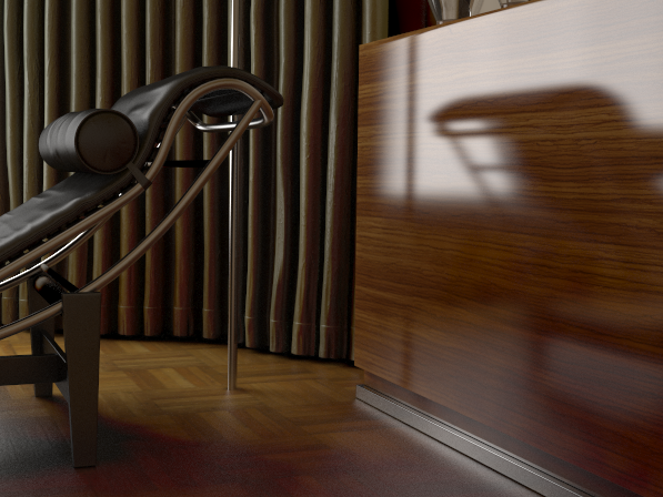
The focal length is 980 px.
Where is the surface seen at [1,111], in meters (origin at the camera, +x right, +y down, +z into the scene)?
(-1.18, -0.49, 3.43)

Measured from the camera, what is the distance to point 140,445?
81.0 inches

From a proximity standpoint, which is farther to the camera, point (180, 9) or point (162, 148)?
point (180, 9)

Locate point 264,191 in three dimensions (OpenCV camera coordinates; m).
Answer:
(-0.21, -0.18, 3.08)

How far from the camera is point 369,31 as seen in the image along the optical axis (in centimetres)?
286

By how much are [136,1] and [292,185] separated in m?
0.83

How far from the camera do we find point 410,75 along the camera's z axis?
7.28ft

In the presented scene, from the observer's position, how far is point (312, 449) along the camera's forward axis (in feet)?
6.79

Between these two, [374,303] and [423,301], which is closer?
[423,301]

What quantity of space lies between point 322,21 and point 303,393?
112 centimetres

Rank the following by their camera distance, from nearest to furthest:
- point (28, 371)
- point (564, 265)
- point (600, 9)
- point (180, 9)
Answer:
1. point (600, 9)
2. point (564, 265)
3. point (28, 371)
4. point (180, 9)

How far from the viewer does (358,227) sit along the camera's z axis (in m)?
2.48

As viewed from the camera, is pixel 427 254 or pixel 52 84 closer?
pixel 427 254

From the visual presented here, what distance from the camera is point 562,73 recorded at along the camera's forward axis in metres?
1.72

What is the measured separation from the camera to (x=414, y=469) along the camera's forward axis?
1.96m

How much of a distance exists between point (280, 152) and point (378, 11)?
1.68 feet

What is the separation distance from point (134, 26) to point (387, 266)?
4.54ft

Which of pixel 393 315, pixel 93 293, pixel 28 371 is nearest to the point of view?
pixel 93 293

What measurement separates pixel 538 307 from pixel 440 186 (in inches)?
16.1

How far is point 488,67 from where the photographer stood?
6.34 ft

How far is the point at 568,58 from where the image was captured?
1.71 m

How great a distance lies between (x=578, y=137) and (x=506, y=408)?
1.78 ft

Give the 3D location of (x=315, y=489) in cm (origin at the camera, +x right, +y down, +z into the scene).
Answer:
(-3, 44, 182)
